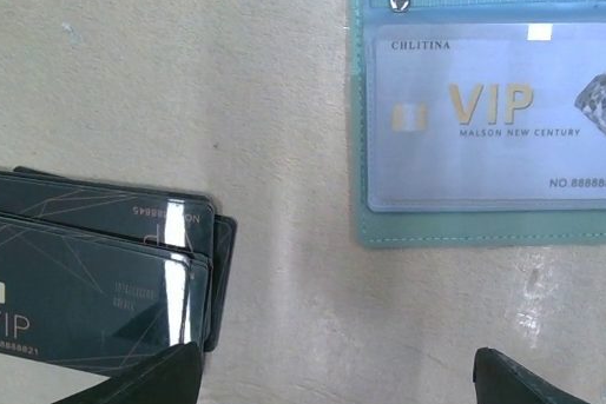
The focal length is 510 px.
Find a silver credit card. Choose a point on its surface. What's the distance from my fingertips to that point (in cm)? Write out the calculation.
Where the fingertips would meet: at (335, 358), depth ≈ 14.8 cm
Silver credit card: at (512, 105), depth ≈ 17.0 cm
Ahead = object depth − fingertip depth = 17.0 − 14.8 = 2.2 cm
Right of the fingertips ≈ 5.8 cm
Down from the fingertips ≈ -8.1 cm
Total distance = √(ahead² + right² + down²) = √(2.2² + 5.8² + (-8.1)²) = 10.2 cm
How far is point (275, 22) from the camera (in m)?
0.17
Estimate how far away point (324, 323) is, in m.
0.20
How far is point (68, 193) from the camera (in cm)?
18.3
